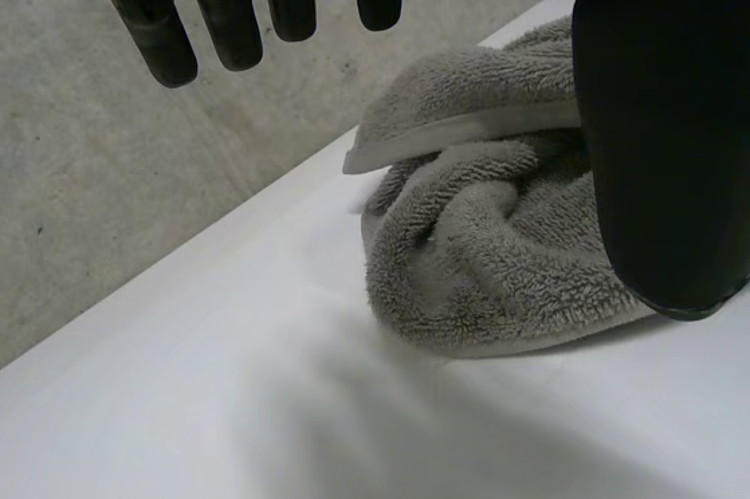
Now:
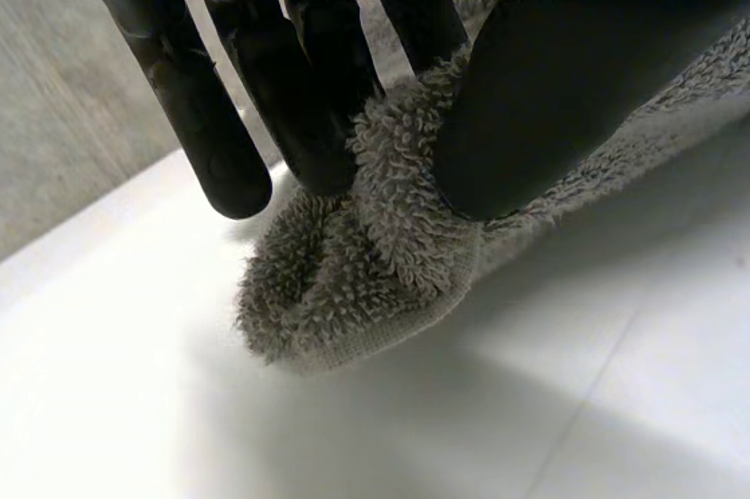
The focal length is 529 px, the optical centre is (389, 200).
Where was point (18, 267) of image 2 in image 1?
[172, 264]
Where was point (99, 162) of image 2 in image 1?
[232, 180]
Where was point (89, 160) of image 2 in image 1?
[224, 178]
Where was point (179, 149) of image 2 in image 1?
[294, 169]
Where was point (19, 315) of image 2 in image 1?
[177, 299]
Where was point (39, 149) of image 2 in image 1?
[188, 170]
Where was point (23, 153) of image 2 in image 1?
[177, 173]
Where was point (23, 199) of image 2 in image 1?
[176, 210]
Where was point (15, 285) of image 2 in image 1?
[172, 277]
